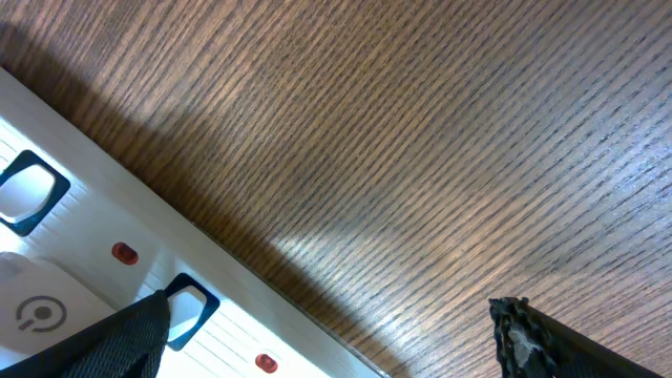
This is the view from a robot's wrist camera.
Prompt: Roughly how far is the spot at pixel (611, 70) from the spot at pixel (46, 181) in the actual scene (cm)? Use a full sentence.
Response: The spot at pixel (611, 70) and the spot at pixel (46, 181) sit about 15.9 centimetres from each other.

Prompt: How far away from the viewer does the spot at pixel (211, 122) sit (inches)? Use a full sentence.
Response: The spot at pixel (211, 122) sits 4.2 inches from the camera.

